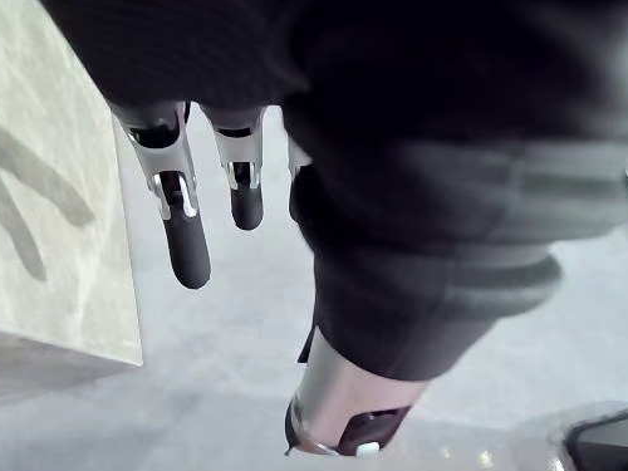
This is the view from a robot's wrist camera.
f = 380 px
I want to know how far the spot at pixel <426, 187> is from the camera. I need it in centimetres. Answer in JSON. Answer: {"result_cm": 4.8}
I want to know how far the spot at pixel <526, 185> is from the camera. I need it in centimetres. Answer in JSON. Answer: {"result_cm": 4.8}
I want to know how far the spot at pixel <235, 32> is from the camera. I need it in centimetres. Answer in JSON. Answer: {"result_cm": 5.9}
